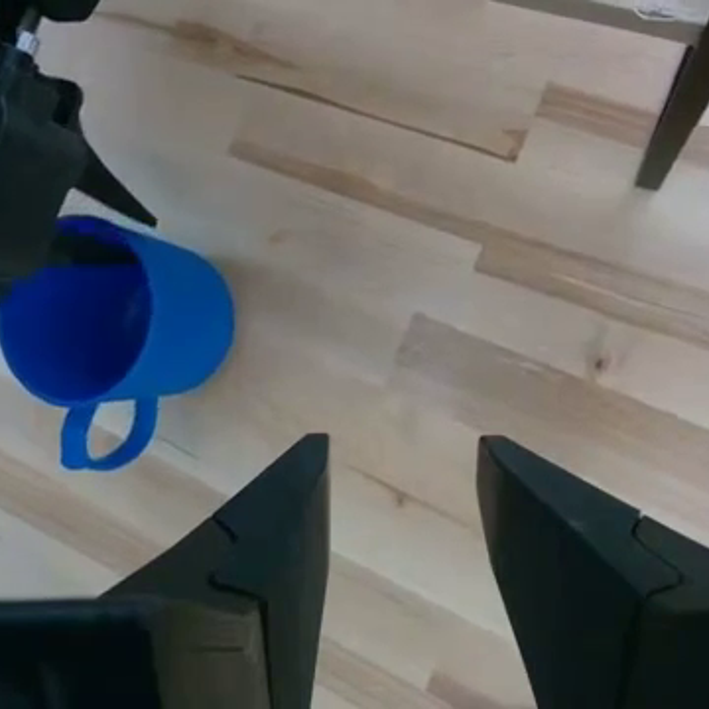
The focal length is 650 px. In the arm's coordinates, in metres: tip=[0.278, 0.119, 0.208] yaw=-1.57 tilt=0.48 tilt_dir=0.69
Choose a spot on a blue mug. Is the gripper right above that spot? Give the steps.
Blue mug: pixel (115, 331)
Where the gripper would land: (520, 389)
Offset right in the image ≈ -0.225 m
Offset up in the image ≈ 0.030 m
Image right, in the arm's axes = (cos(yaw), sin(yaw)) = (cos(-1.57), sin(-1.57)) = (0.001, -1.000)
Image up, in the arm's axes = (-sin(yaw), cos(yaw)) = (1.000, 0.001)
Move = offset right × image right + offset up × image up = -0.225 × (0.001, -1.000) + 0.030 × (1.000, 0.001) = (0.030, 0.225) m
Goal = tip + move = (0.278, 0.119) + (0.030, 0.225) = (0.308, 0.344) m
Length of the move = √(0.030² + 0.225²) = 0.227 m
Lined up (within 0.02 m)? 0.227 ≥ 0.02, so no
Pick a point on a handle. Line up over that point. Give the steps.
Handle: pixel (75, 451)
Where the gripper would land: (520, 389)
Offset right in the image ≈ -0.195 m
Offset up in the image ≈ -0.028 m
Image right, in the arm's axes = (cos(yaw), sin(yaw)) = (cos(-1.57), sin(-1.57)) = (0.001, -1.000)
Image up, in the arm's axes = (-sin(yaw), cos(yaw)) = (1.000, 0.001)
Move = offset right × image right + offset up × image up = -0.195 × (0.001, -1.000) + (-0.028) × (1.000, 0.001) = (-0.028, 0.195) m
Goal = tip + move = (0.278, 0.119) + (-0.028, 0.195) = (0.250, 0.314) m
Length of the move = √((-0.028)² + 0.195²) = 0.197 m
Already lined up (within 0.02 m)? 0.197 ≥ 0.02, so no
